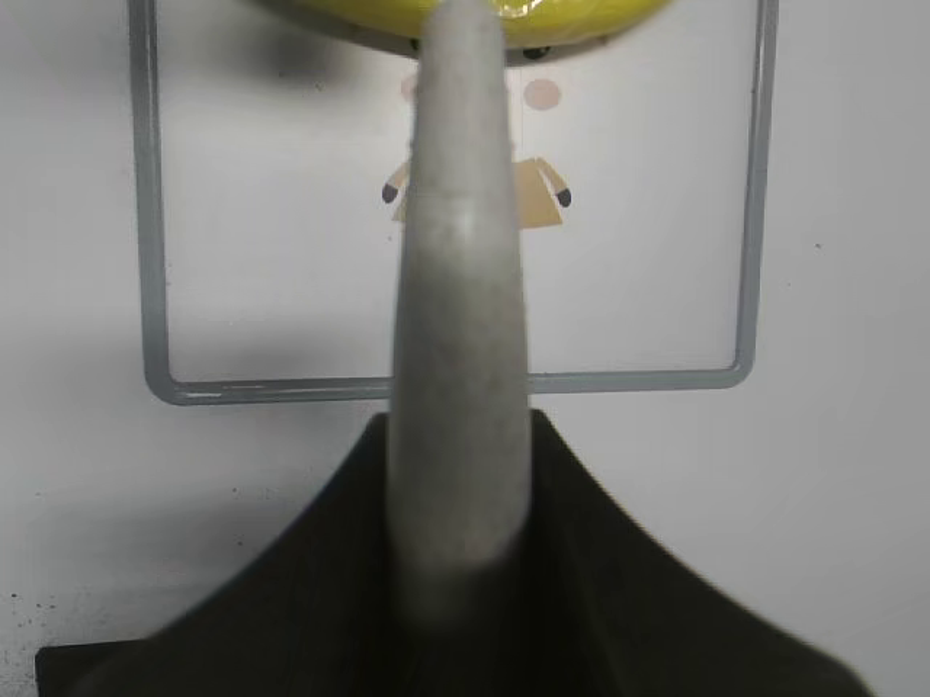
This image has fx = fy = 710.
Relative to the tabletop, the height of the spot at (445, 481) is 176mm.
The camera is 255mm above the tabletop.
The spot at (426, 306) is 173mm above the tabletop.
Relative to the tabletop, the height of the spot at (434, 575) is 177mm.
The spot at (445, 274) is 173mm above the tabletop.
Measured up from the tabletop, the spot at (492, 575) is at 178mm.
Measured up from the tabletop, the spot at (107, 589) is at 0mm.
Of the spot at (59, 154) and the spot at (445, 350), the spot at (59, 154) is lower.
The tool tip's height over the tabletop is 141mm.
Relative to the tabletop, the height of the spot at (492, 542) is 177mm.
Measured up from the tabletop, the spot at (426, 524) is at 176mm.
